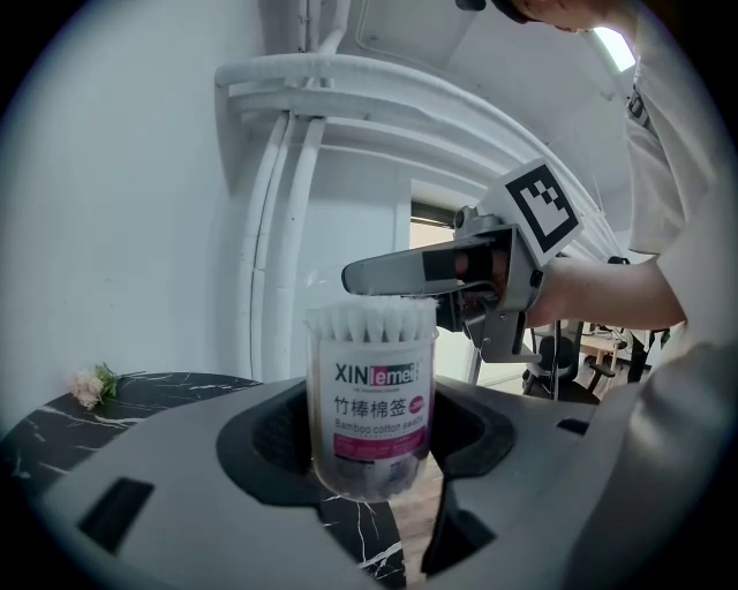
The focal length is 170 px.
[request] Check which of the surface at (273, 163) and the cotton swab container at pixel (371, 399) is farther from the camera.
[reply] the surface at (273, 163)
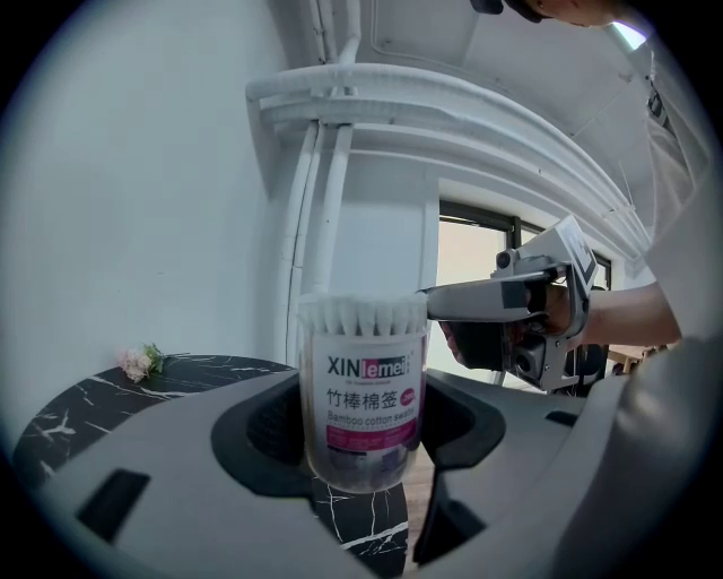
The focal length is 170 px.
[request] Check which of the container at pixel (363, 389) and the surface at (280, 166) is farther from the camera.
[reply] the surface at (280, 166)
